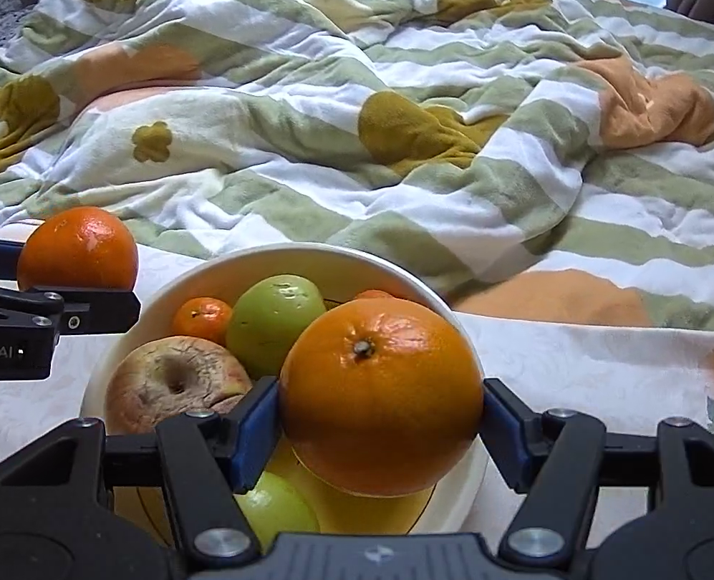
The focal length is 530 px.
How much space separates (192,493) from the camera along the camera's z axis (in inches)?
2.73

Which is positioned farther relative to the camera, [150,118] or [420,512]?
[150,118]

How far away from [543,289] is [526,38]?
515mm

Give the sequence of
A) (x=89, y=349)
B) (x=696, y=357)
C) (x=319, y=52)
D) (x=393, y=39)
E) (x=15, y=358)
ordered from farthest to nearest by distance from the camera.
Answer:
(x=393, y=39) > (x=319, y=52) > (x=89, y=349) > (x=696, y=357) > (x=15, y=358)

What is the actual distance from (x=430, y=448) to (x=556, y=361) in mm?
179

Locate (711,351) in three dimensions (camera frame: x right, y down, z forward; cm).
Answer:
(19.8, 3.7, 25.1)

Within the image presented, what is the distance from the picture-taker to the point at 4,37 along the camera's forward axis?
0.94 meters

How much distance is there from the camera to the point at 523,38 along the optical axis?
2.515 ft

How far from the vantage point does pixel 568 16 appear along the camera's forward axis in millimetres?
805

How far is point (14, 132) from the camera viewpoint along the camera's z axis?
0.79 m

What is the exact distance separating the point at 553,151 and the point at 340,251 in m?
0.39

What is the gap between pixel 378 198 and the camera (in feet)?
1.83

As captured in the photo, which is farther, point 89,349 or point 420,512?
point 89,349

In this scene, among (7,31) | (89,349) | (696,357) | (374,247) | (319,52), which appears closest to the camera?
(696,357)

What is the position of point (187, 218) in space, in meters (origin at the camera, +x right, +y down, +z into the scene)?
(-0.202, -0.083, 0.613)

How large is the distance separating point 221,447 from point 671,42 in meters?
1.00

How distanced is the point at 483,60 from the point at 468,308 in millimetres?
473

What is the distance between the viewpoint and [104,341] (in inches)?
11.83

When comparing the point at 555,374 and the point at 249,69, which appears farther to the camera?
the point at 249,69

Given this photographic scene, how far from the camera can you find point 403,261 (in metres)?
0.48

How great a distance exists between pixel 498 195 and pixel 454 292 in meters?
0.10

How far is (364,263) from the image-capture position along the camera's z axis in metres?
0.27

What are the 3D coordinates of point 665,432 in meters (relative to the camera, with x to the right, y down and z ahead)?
(0.055, 0.026, 0.082)
